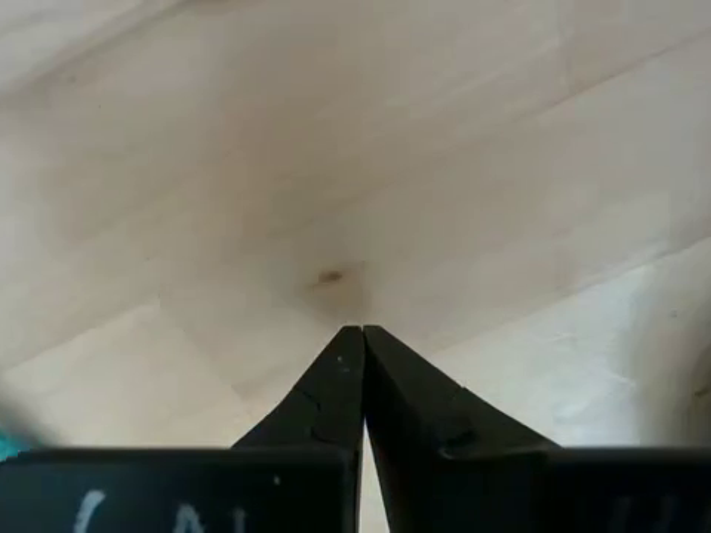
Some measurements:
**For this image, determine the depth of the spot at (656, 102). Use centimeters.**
about 9.9 centimeters

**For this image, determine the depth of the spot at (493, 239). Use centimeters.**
about 10.8 centimeters

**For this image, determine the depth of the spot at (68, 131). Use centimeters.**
about 8.1 centimeters

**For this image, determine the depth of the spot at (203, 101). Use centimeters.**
about 8.3 centimeters

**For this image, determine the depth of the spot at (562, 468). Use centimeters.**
about 3.6 centimeters

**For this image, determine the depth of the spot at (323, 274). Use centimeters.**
about 10.5 centimeters

